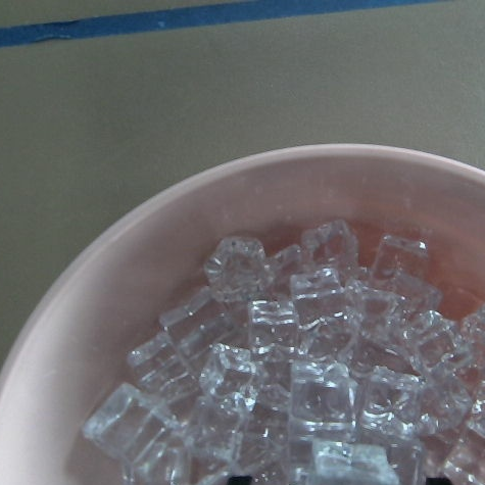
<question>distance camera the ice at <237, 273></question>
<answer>It's roughly 7.2 in from the lens.</answer>
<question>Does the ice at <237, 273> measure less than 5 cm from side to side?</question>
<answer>yes</answer>
